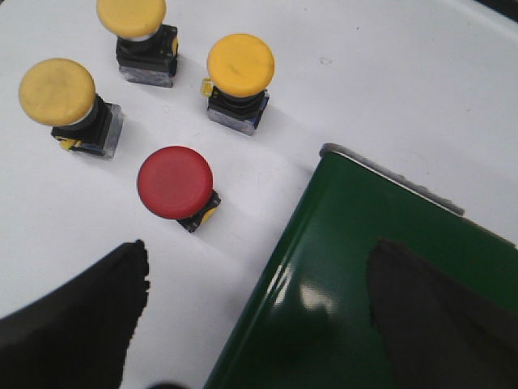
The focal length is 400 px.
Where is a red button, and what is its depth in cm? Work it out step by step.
Location: (175, 174)
Endpoints: (148, 209), (201, 156)
Apparent span = sqrt((201 - 148)^2 + (209 - 156)^2) = 75 px
Real span ≈ 3.7 cm
Depth = focal length * real span / apparent span = 400 * 3.7 / 75 = 19.7 cm
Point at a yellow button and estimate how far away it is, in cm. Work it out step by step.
Location: (239, 61)
Endpoints: (207, 65), (273, 65)
Apparent span = 273 - 207 = 66 px
Real span ≈ 3.7 cm
Depth = focal length * real span / apparent span = 400 * 3.7 / 66 = 22.4 cm
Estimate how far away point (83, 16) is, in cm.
30.2
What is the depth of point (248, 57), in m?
0.222
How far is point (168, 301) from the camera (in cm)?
25.9
